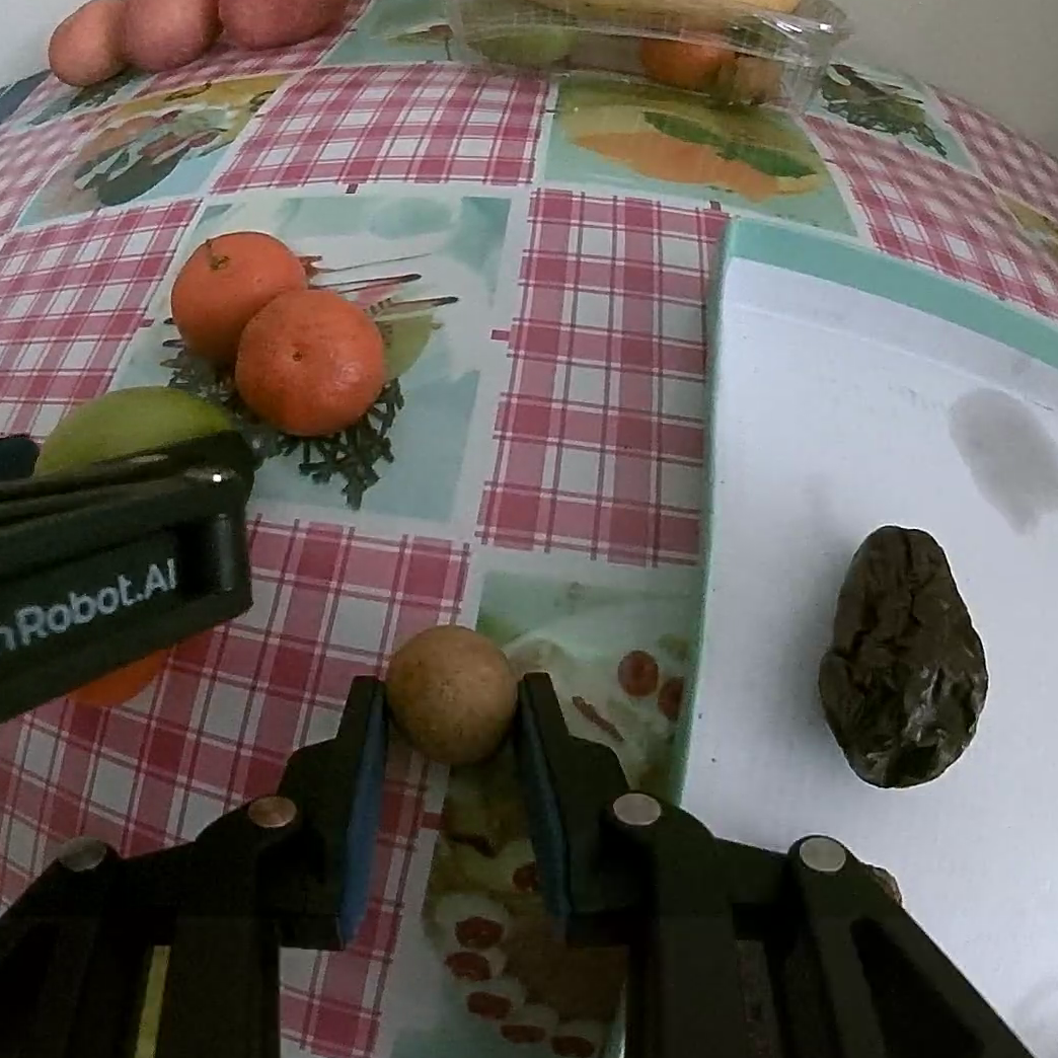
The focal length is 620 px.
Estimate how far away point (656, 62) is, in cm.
20.3
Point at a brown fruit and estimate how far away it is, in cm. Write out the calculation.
Pixel: (450, 696)
Endpoints: (407, 638), (498, 747)
Size in the image = √((498 − 407)² + (747 − 638)²) = 142 px
True size ≈ 2.6 cm
Distance = focal length × true size / size in the image = 620 × 2.6 / 142 = 11.4 cm
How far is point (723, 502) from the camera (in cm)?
13.4
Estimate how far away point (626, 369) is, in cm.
15.5
